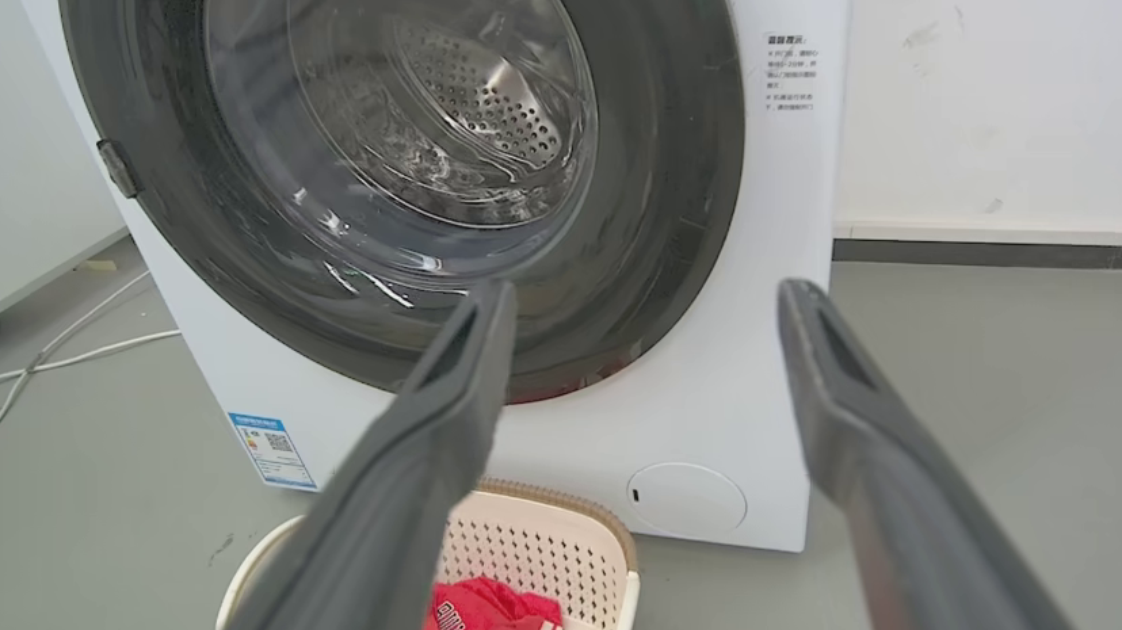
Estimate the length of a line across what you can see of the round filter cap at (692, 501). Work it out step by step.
Physical size: about 11.1 cm
Opposite edges: (630, 494), (746, 508)
Size in pixels = sqrt((746 - 630)^2 + (508 - 494)^2) = 117 px
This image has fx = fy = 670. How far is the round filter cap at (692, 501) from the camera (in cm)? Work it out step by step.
Distance = focal length * physical size / size in pixels = 670 * 11.1 / 117 = 63.6 cm
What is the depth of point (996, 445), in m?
0.774
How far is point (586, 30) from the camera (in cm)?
40.3
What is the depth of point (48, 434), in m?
0.934
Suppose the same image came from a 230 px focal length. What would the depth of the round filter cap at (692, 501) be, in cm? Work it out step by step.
Distance = focal length * physical size / size in pixels = 230 * 11.1 / 117 = 21.8 cm
